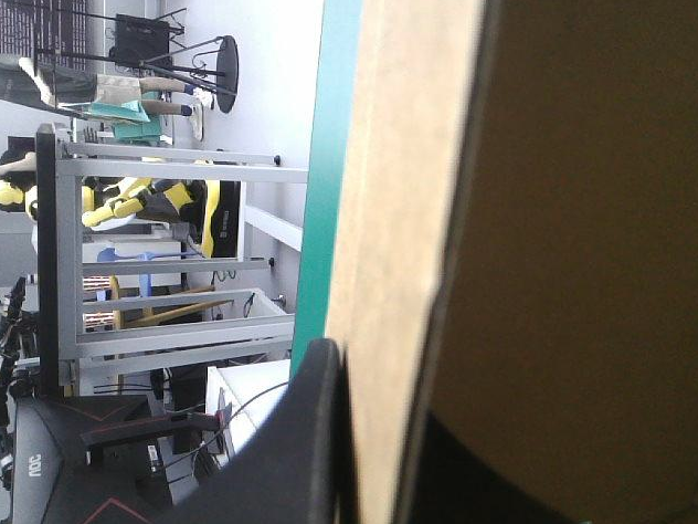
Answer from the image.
The spot at pixel 24,253 — depth? A rough figure will do.
It's 4.1 meters away.

distance from camera to the spot at pixel 21,481? A rough figure will do.
Roughly 1.4 meters.

So how far away from us is the spot at pixel 158,349 in this picture? A rough figure will do.
The camera is 2.0 meters from the spot at pixel 158,349.

whats closer to the camera the spot at pixel 78,43 or the spot at pixel 315,483
Pretty sure it's the spot at pixel 315,483.

Tell me the distance from the viewpoint to the spot at pixel 59,377. A rough figure will do.
Its depth is about 1.7 meters.

